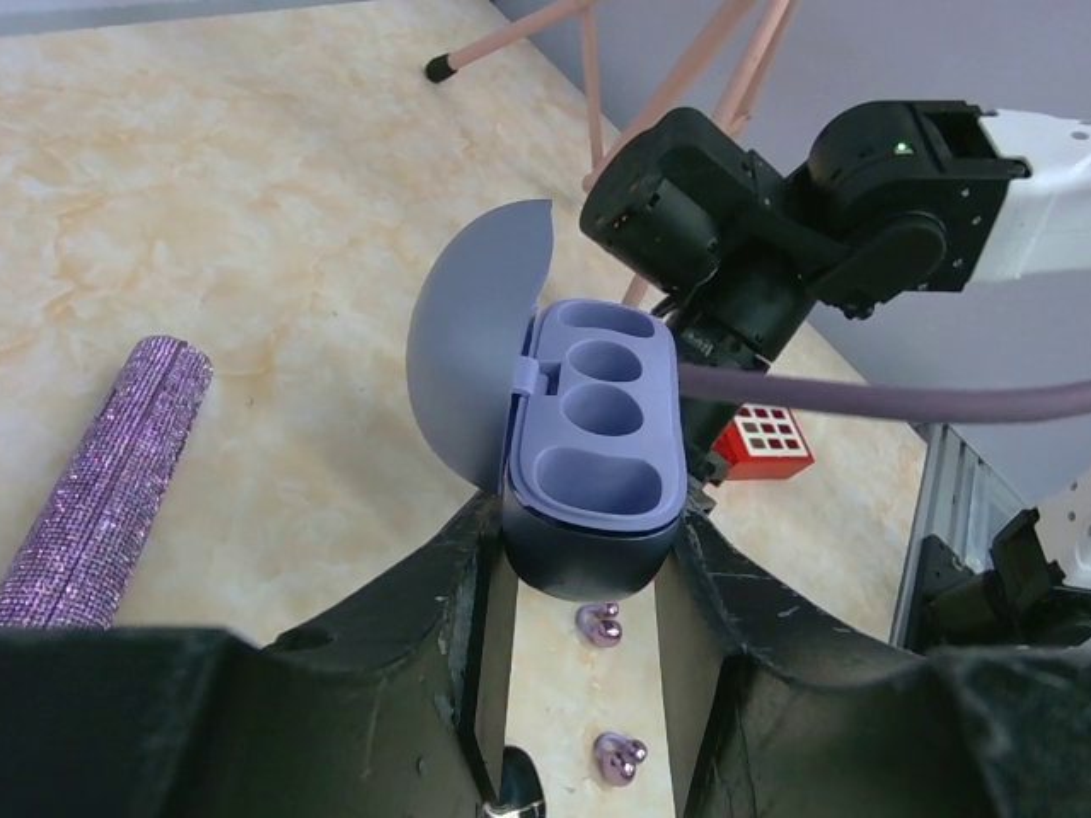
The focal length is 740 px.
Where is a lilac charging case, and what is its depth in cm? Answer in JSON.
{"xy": [542, 396], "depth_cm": 11.8}
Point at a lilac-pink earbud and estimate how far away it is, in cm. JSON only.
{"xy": [599, 626], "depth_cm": 42.8}
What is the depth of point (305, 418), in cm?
40.5
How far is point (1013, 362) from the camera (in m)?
0.80
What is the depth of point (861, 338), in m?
0.86
